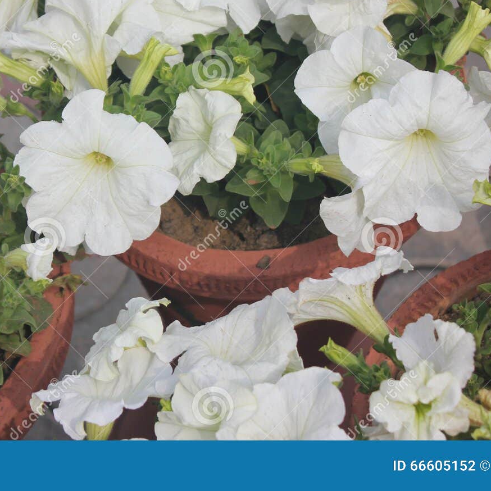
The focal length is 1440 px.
### I need the width of the white petunia flower @ (97, 176).
78 millimeters.

